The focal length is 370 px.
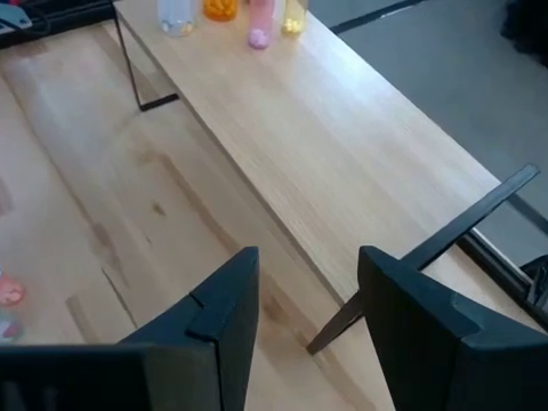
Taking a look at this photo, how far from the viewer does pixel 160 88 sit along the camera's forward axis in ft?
1.77

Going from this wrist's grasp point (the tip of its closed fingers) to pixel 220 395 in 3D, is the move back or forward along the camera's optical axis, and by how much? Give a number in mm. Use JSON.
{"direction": "back", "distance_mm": 45}

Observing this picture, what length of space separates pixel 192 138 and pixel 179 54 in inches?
5.70

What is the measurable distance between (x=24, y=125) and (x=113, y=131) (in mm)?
111

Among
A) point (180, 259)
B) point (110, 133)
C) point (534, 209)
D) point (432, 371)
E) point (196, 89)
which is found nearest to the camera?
point (432, 371)

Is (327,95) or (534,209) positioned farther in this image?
(534,209)

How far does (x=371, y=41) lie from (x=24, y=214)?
6.868ft

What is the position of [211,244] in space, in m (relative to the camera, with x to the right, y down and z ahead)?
(-0.070, 0.044, 0.422)

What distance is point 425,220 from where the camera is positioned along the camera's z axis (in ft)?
0.97

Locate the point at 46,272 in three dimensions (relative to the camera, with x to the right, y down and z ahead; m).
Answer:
(-0.234, 0.069, 0.385)

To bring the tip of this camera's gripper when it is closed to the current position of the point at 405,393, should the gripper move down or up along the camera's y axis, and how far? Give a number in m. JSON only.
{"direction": "down", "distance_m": 0.022}

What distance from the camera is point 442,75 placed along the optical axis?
199.9 centimetres

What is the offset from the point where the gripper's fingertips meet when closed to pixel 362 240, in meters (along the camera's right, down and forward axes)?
(0.054, 0.009, 0.172)

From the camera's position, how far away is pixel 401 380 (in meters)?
0.08

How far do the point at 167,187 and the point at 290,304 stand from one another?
203 millimetres

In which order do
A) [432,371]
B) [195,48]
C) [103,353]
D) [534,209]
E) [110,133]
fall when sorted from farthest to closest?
[534,209]
[110,133]
[195,48]
[432,371]
[103,353]

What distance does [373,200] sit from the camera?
11.87 inches

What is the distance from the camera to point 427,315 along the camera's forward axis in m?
0.07

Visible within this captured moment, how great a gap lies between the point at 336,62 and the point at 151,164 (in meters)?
0.26

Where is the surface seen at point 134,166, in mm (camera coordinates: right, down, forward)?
(-174, -49, 466)

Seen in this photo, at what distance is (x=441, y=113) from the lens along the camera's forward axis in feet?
6.02

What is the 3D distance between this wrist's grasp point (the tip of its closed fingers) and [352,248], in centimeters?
17.4

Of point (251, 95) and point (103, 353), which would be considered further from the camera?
point (251, 95)

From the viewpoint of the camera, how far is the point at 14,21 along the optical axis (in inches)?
21.13

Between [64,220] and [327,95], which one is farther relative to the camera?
[64,220]

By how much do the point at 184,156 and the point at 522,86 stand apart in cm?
224.8

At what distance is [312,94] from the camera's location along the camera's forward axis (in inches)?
14.18
